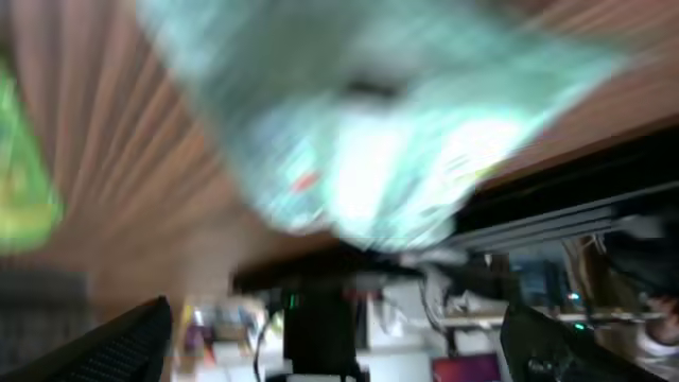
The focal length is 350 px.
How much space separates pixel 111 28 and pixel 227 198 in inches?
4.41

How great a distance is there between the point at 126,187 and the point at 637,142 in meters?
0.218

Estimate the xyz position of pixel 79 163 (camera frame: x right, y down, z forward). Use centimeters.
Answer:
(-10.8, -1.1, 14.3)

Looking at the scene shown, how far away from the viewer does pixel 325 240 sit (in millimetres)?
255

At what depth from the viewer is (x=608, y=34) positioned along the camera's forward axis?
0.267 ft

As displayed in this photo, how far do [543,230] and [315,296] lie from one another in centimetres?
16.9

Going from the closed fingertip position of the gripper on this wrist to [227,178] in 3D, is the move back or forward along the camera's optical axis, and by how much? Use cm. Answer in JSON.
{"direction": "forward", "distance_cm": 6.5}

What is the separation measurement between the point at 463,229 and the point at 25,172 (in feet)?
0.614

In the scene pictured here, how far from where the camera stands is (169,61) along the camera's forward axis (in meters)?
0.089

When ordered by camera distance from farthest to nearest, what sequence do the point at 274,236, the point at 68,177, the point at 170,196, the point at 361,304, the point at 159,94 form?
the point at 361,304 → the point at 274,236 → the point at 170,196 → the point at 68,177 → the point at 159,94

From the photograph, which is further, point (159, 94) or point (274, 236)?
point (274, 236)

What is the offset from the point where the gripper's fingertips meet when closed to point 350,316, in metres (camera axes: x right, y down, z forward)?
(0.011, 0.065, 0.174)

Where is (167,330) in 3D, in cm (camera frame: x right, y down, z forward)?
(-4.6, 3.8, 9.3)

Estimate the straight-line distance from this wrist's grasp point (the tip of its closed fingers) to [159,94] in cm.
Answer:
8.3

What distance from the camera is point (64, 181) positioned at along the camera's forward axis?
0.160m

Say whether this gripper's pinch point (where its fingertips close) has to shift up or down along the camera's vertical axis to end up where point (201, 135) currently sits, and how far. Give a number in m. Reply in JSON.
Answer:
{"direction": "up", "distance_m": 0.054}

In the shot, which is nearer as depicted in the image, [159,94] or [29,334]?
[159,94]

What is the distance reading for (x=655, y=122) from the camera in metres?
0.115

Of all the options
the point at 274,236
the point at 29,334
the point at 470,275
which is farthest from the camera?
the point at 29,334

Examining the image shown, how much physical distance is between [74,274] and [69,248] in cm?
8.9

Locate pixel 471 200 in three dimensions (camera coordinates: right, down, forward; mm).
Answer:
(66, 5, 169)

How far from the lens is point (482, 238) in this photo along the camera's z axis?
17.5cm

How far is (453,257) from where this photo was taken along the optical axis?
8.03 inches

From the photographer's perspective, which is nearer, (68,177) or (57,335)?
(68,177)

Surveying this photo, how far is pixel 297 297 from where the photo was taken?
27.5cm

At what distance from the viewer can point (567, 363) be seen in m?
0.068

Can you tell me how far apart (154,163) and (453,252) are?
0.523 ft
